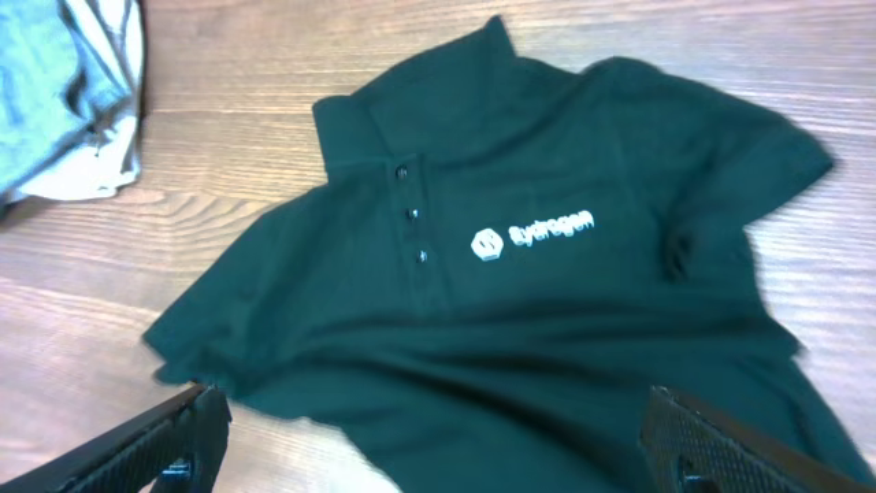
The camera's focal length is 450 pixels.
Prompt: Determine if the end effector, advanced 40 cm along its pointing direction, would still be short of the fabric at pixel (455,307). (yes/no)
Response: No.

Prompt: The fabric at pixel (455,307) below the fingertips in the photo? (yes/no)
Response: No.

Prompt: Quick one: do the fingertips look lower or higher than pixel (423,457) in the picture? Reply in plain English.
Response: In the picture, the fingertips appear higher than pixel (423,457).

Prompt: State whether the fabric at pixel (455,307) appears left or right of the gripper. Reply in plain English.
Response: right

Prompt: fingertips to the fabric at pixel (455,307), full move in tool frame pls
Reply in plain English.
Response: Move 1.5 cm to the right, 12.2 cm down and 23.2 cm forward.

